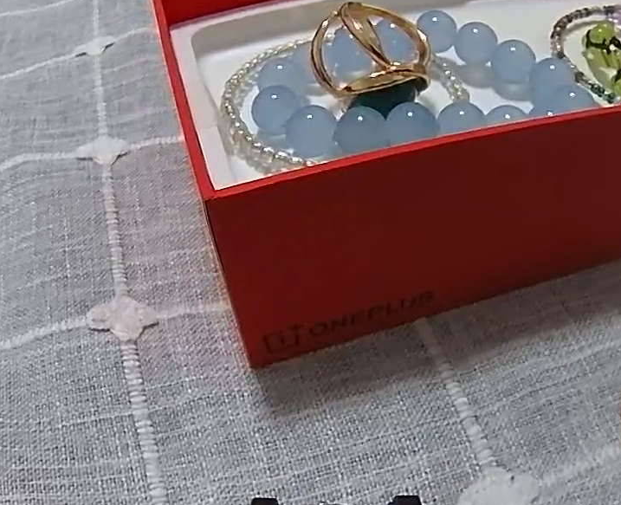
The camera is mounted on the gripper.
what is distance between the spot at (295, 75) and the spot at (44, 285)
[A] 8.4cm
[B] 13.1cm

[A] 8.4cm

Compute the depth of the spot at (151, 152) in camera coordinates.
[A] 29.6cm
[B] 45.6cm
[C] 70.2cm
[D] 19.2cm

[D] 19.2cm

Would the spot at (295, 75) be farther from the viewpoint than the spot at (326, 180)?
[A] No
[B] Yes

[B] Yes

